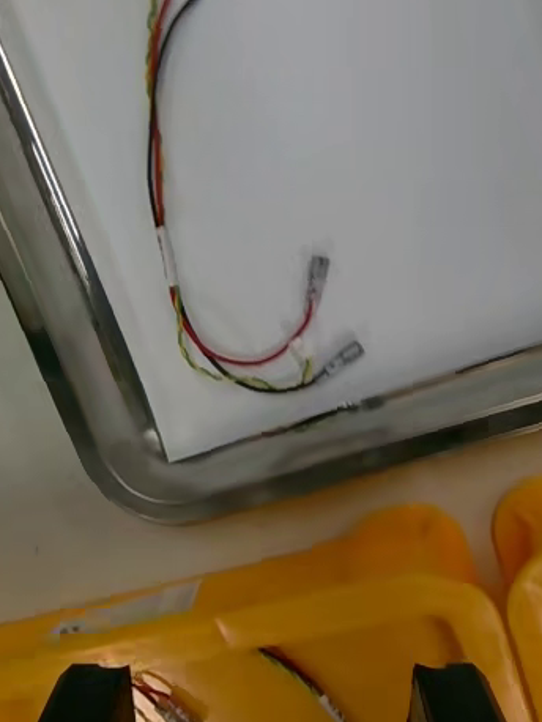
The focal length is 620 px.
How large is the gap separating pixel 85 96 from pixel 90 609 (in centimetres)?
22.5

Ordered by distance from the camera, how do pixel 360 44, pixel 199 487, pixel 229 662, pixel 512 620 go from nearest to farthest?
1. pixel 512 620
2. pixel 360 44
3. pixel 199 487
4. pixel 229 662

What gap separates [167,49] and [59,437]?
171mm

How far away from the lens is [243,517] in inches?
10.94

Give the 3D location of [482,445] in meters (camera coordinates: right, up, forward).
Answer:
(0.086, -0.034, 0.251)

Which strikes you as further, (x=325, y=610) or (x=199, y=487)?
(x=199, y=487)

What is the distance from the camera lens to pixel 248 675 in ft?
0.953

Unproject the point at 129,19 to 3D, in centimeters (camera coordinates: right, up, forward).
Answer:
(-5.3, 12.9, 23.8)

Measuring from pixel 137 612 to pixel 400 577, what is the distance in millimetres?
111

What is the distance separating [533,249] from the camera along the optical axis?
0.749 feet

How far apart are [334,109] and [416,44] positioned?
0.035 m

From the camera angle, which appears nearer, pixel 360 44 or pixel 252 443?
pixel 360 44

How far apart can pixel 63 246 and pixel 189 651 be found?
0.164 metres

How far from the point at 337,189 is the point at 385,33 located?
56mm

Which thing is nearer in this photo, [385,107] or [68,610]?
[385,107]

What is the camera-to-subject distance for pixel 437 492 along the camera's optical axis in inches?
10.17

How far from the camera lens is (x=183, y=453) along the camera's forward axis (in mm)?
269

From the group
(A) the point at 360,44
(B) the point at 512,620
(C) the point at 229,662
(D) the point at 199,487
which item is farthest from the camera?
(C) the point at 229,662

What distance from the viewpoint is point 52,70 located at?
9.74 inches

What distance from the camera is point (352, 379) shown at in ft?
0.823

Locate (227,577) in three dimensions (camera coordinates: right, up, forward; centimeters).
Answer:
(-1.9, -9.5, 27.0)

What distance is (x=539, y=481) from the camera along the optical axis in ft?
0.808

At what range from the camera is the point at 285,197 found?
0.241 meters
